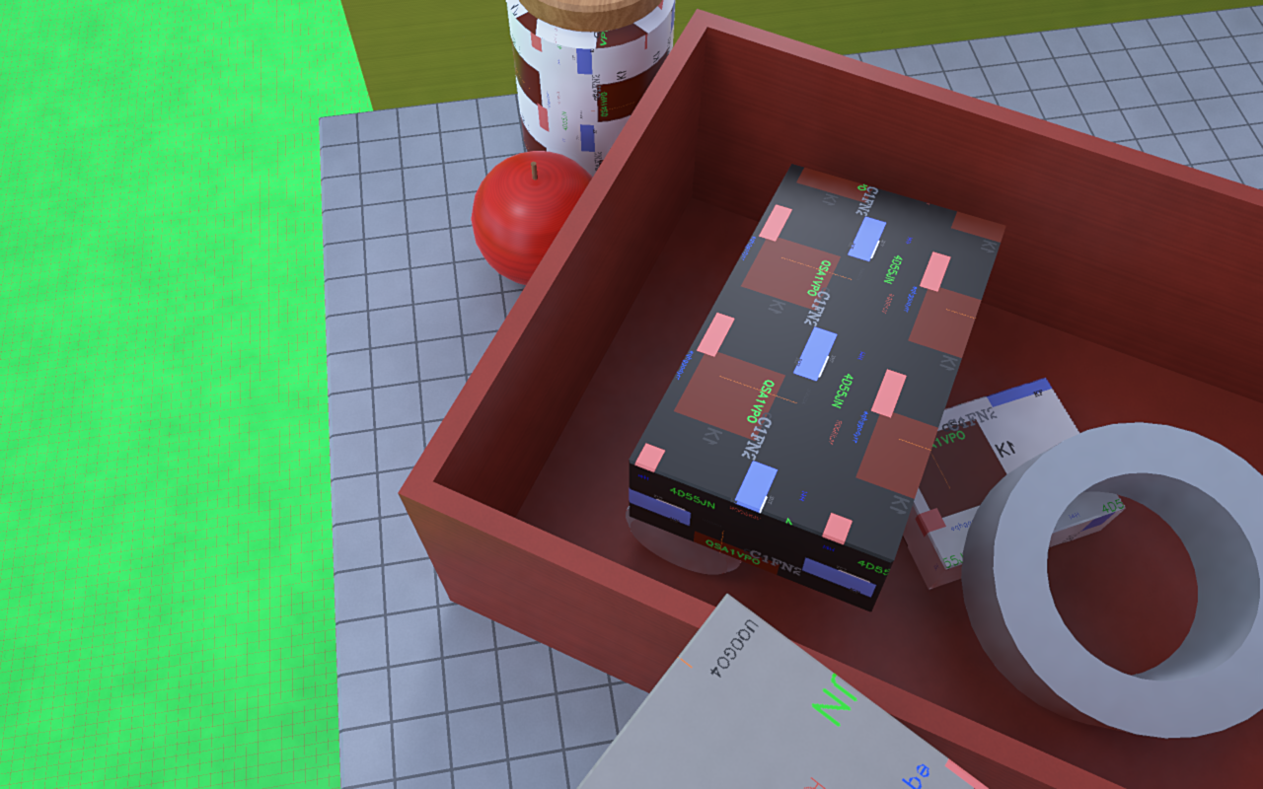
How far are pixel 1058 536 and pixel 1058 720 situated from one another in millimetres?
77

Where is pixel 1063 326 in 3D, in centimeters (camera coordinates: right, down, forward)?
(21.7, -3.4, 51.3)

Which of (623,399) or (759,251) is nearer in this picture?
(759,251)

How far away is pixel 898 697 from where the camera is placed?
31.2cm

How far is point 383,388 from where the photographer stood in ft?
1.640

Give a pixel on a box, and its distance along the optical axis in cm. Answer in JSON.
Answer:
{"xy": [818, 385], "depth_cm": 37.9}

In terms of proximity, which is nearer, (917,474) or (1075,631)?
(917,474)

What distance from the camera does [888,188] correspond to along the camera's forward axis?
486 mm

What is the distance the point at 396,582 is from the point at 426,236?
0.630 ft

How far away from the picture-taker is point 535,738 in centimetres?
42.1

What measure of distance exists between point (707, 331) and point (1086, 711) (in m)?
0.195

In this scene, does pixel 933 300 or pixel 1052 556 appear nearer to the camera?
pixel 933 300

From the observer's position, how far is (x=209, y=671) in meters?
1.251

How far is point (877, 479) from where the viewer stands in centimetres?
35.4

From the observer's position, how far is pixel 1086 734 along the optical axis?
0.421 meters

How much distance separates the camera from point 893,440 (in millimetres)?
364

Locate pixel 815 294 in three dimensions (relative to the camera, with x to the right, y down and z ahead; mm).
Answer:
(74, -40, 407)

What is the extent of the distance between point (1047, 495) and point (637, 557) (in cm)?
17.3
